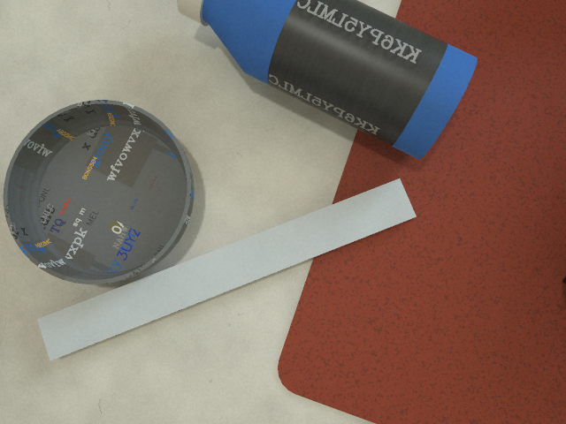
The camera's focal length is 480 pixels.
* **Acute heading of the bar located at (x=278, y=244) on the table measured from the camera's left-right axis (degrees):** 21
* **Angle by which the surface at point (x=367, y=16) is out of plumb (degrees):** 63
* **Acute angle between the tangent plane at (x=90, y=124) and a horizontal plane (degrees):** 69
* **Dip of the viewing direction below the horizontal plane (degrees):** 82
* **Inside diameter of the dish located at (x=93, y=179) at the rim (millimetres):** 87
